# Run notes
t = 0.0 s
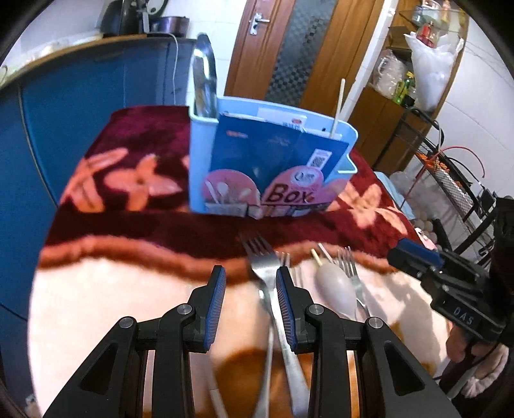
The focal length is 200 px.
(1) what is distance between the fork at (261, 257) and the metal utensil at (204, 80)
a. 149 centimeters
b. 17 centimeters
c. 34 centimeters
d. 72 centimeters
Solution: b
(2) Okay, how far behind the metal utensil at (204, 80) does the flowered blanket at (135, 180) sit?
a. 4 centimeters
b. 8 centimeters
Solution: b
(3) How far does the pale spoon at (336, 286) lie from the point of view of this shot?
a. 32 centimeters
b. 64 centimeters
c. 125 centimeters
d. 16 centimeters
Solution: d
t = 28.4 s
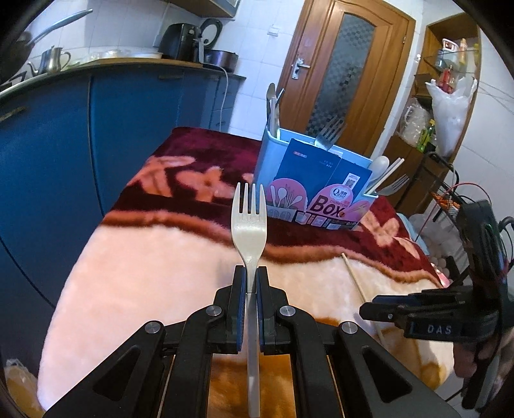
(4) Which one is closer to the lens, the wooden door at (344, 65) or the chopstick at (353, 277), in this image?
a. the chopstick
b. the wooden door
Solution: a
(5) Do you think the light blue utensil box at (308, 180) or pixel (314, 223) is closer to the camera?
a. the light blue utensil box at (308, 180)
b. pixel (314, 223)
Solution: a
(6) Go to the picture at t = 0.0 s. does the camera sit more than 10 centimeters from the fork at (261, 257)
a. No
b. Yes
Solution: b
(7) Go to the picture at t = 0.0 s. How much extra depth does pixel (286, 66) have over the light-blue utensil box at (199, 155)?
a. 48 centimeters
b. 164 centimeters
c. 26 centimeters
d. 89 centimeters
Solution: d
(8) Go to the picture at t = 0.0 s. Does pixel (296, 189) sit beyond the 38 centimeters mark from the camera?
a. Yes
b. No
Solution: b
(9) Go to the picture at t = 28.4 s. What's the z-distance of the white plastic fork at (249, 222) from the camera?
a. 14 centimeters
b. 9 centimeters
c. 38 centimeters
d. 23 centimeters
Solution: a
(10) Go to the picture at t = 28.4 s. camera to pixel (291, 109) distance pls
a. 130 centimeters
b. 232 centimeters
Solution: a
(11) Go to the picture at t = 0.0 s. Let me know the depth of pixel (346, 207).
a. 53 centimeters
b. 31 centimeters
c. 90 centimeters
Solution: b
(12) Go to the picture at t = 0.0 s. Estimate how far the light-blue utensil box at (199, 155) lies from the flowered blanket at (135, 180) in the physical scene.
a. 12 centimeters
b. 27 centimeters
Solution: a
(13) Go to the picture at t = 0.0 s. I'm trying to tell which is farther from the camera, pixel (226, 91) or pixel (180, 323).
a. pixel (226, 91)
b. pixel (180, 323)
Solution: a
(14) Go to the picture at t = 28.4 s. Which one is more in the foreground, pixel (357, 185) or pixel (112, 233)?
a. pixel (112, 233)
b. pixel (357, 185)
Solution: a
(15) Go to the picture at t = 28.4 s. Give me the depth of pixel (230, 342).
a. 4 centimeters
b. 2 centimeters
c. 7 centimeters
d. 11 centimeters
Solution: c
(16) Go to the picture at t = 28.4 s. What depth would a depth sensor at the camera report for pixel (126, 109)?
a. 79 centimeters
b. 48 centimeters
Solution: b
